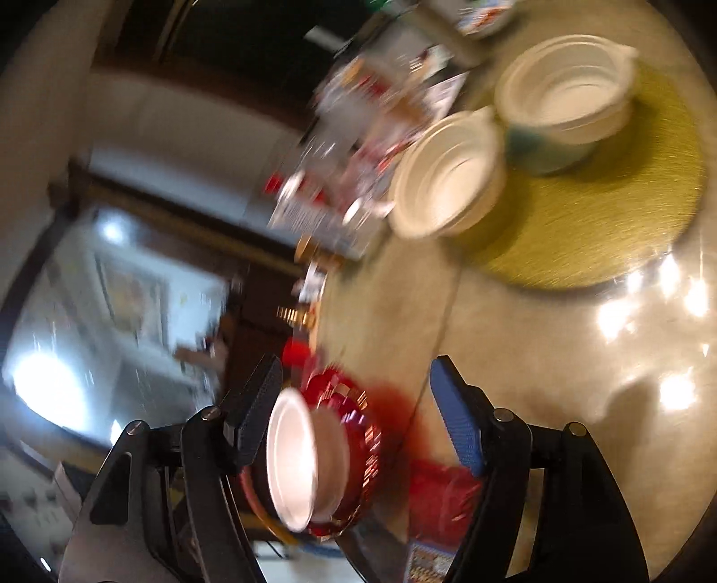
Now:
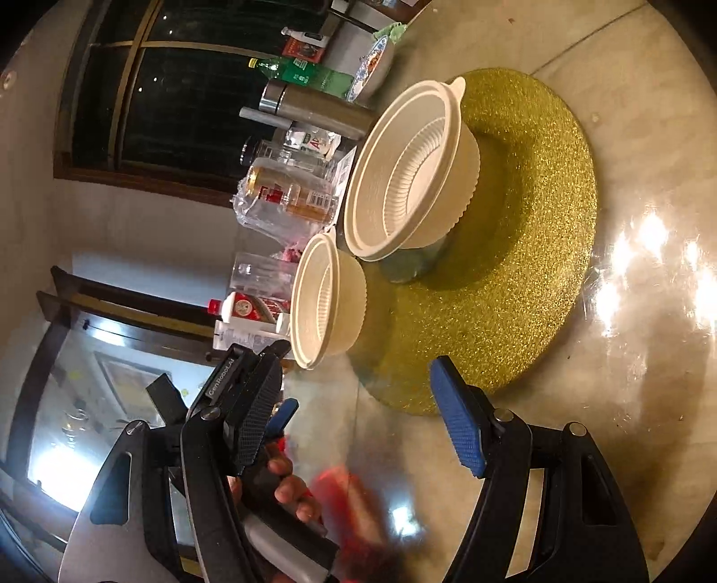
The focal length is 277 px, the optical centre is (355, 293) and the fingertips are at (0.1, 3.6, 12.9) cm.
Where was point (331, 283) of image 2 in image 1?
[475, 155]
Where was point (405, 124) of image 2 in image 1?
[556, 59]
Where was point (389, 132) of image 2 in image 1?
[546, 59]
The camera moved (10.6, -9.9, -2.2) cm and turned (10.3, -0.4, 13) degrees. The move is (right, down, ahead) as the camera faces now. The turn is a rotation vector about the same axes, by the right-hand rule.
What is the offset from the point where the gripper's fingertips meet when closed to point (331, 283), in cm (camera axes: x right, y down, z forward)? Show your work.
Same point in image 1: (475, 155)
Lens distortion: too large to triangulate
Depth by eye ≈ 23.1 cm
Right of the camera = (x - centre x) * depth / focal length = (331 - 355) * 23.1 / 277 = -2.0 cm
Down from the camera = (y - centre y) * depth / focal length = (283 - 293) * 23.1 / 277 = -0.8 cm
Offset = (right, down, depth) - fingertips = (-2.0, -0.8, 23.1) - (0.1, 3.6, 12.9) = (-2.1, -4.4, 10.2) cm
Between the fingers? no
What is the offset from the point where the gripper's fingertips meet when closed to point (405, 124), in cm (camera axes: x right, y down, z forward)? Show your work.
Same point in image 1: (556, 59)
Lens distortion: too large to triangulate
Depth by eye ≈ 20.4 cm
Right of the camera ≈ 4.4 cm
Down from the camera ≈ -14.5 cm
Offset = (right, down, depth) - fingertips = (4.4, -14.5, 20.4) - (0.1, 3.6, 12.9) = (4.3, -18.1, 7.5) cm
Between the fingers? no
